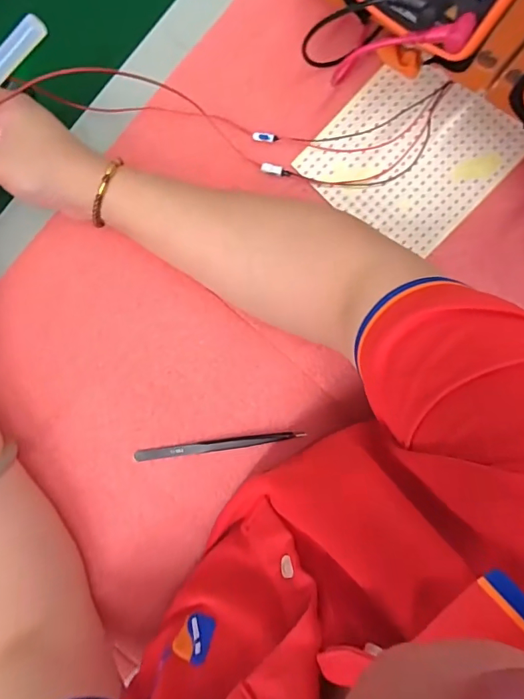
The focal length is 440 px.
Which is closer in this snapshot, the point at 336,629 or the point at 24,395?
the point at 336,629

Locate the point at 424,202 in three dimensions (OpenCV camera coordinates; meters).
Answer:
(0.125, -0.113, 0.335)

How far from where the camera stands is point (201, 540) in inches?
13.86

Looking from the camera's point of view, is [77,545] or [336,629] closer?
[336,629]

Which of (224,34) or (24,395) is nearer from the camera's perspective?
(224,34)

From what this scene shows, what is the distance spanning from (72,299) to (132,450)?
129 mm

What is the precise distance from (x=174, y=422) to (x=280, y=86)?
274mm

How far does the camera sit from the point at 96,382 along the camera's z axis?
1.138ft

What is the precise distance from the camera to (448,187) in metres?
0.333

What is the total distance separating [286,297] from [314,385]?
8.7cm

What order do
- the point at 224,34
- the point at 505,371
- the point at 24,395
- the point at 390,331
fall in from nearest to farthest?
the point at 505,371 < the point at 390,331 < the point at 224,34 < the point at 24,395

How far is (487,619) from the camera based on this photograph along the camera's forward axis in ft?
0.486

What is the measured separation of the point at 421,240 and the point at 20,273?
1.028 ft

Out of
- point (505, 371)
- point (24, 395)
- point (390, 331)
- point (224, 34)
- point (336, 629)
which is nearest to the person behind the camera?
point (505, 371)

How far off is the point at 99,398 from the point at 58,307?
0.079 metres

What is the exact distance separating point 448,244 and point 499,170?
66 millimetres

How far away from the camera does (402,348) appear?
233mm

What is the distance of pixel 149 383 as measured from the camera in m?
0.346

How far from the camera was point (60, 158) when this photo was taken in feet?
0.891

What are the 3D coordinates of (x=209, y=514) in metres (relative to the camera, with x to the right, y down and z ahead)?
(-0.041, 0.130, 0.352)

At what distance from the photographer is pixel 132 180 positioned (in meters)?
0.276

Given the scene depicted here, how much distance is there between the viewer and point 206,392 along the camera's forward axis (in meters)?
0.348

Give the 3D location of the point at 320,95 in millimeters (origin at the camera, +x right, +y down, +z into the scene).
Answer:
(44, -194, 325)
